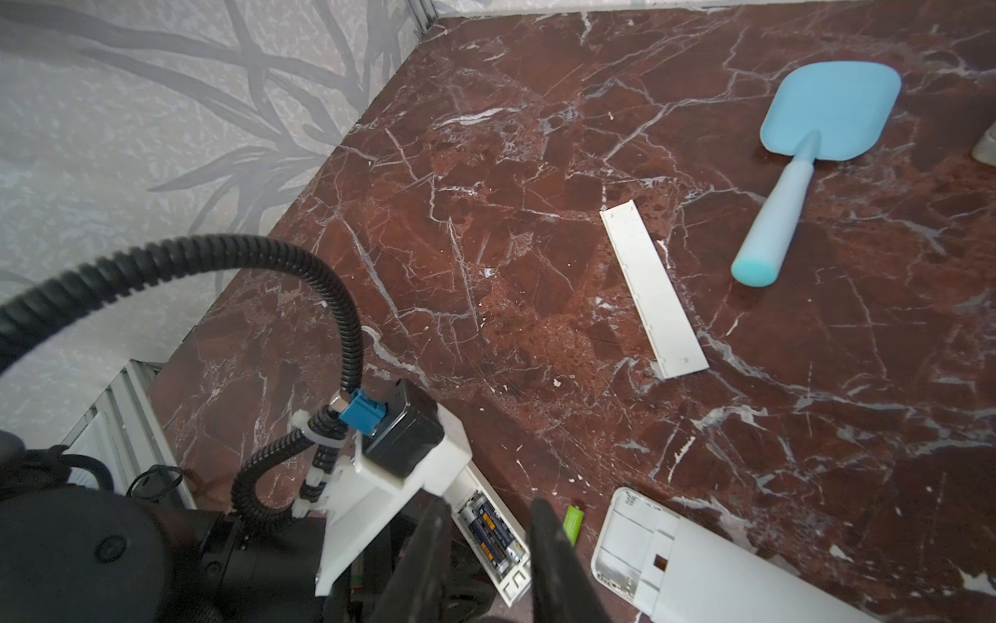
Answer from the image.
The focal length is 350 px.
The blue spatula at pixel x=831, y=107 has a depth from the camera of 26.7 centimeters.
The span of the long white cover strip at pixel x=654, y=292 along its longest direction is 14.8 centimeters.
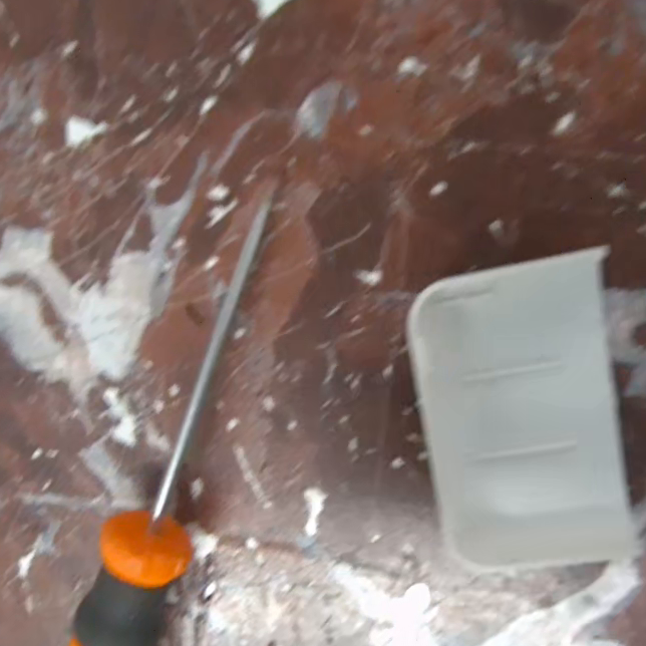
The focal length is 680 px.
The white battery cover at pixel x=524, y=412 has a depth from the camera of 13.4 centimeters.
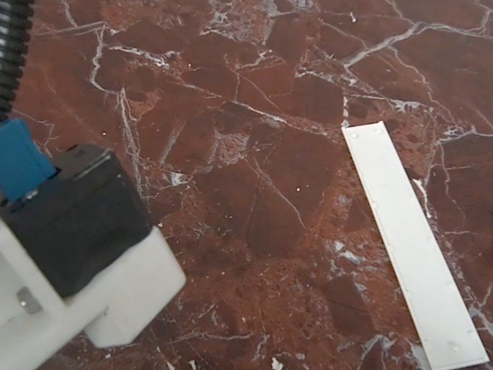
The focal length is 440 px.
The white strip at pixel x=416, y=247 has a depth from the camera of 24.9 centimeters.
